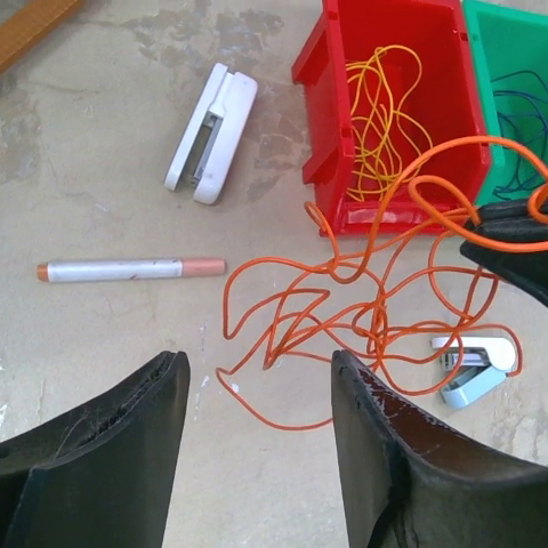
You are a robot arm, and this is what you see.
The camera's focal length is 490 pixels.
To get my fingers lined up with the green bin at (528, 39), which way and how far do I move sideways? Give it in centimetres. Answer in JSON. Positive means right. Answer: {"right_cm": 22.0}
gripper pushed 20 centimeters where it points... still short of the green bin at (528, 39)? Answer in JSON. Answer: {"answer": true}
